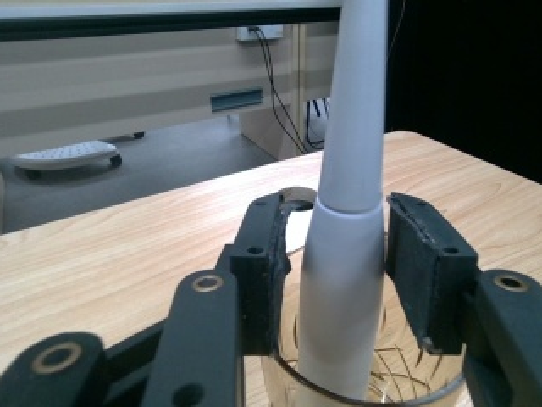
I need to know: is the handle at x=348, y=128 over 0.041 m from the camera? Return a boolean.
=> true
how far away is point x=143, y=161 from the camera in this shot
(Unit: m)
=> 1.701 m
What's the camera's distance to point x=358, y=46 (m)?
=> 0.078 m
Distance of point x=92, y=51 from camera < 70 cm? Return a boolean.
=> false
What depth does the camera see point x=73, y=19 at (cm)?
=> 79.8 cm
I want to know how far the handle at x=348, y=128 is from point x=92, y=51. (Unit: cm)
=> 120.1 cm
